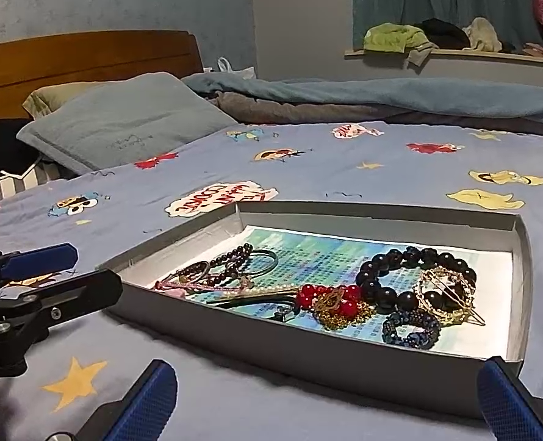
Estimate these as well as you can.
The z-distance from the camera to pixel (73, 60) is 127.1 cm.
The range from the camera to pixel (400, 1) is 235.2 cm.
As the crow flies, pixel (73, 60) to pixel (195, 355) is 150.4 cm.
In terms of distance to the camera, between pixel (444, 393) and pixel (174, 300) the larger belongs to pixel (174, 300).
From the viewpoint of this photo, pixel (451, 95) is 105.5 cm away.
